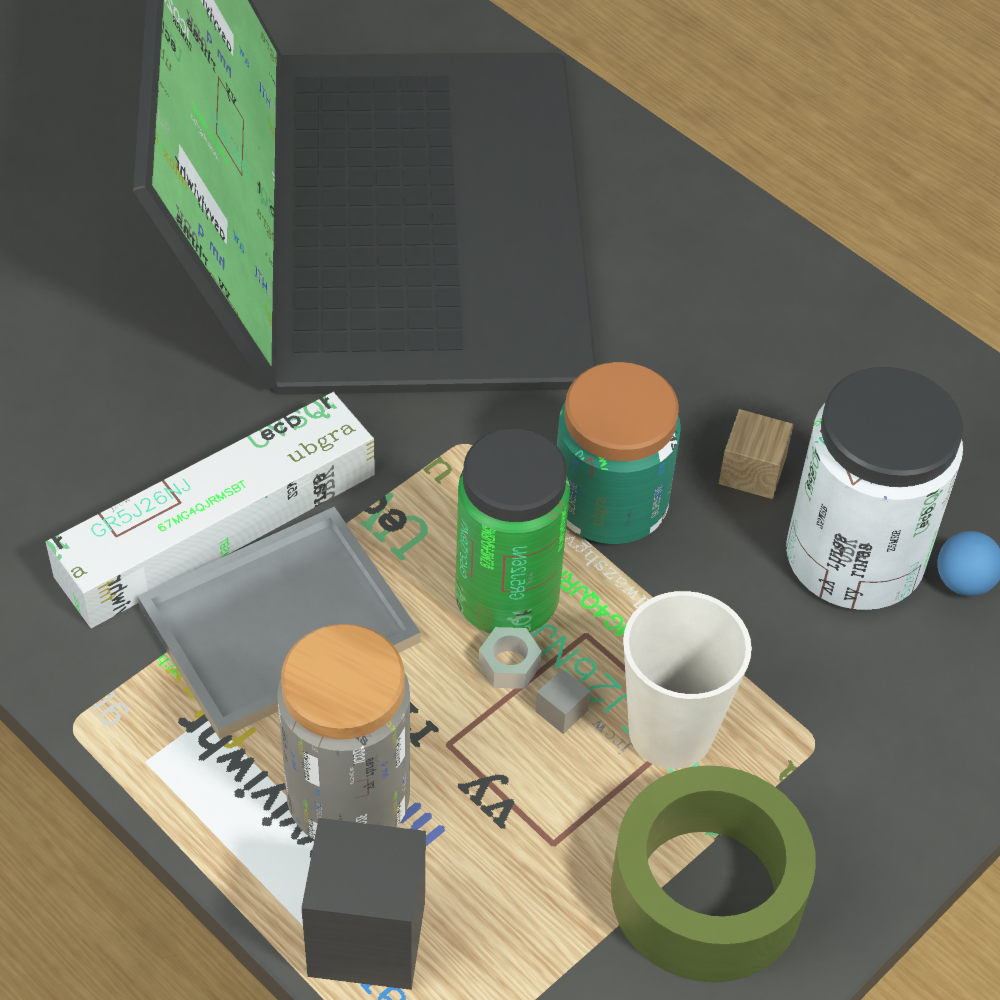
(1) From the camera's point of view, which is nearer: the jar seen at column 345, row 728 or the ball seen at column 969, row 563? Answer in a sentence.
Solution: The jar is nearer.
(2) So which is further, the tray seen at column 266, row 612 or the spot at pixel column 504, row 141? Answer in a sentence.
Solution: The spot at pixel column 504, row 141 is the more distant one.
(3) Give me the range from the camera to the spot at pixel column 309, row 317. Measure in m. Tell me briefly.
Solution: 1.45 meters from the camera.
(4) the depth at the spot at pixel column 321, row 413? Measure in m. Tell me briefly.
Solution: Somewhere near 1.36 meters.
